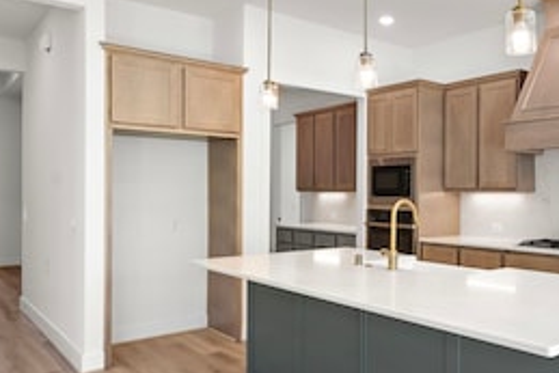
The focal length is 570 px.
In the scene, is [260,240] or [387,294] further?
[260,240]

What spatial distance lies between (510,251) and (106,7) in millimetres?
4024

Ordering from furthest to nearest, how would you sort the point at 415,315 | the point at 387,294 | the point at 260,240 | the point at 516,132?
the point at 260,240
the point at 516,132
the point at 387,294
the point at 415,315

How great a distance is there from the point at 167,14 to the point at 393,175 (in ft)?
8.44

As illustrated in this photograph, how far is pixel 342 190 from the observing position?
6759mm

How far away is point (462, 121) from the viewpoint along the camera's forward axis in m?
5.16

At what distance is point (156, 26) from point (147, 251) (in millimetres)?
2040

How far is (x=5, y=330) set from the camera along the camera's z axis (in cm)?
617

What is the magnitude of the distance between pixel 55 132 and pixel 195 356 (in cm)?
232

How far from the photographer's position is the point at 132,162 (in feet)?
18.5

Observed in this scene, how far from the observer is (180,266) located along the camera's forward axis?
579cm

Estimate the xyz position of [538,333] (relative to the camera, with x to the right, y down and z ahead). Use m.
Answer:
(0.79, 0.45, 1.60)

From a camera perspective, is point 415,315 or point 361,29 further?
point 361,29

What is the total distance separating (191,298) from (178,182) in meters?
1.12

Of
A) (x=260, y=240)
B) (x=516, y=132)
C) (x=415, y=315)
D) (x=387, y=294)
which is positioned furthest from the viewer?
(x=260, y=240)

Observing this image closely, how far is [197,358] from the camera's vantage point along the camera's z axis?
4821mm

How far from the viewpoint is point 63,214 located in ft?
17.4

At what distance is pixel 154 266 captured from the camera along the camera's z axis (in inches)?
224

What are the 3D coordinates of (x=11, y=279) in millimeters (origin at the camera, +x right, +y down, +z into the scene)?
(-3730, 1388, 9743)

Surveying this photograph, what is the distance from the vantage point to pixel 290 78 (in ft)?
18.3

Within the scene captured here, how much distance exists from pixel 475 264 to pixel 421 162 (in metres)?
1.16

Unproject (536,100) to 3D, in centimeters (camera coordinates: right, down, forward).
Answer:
(204, -69, 415)
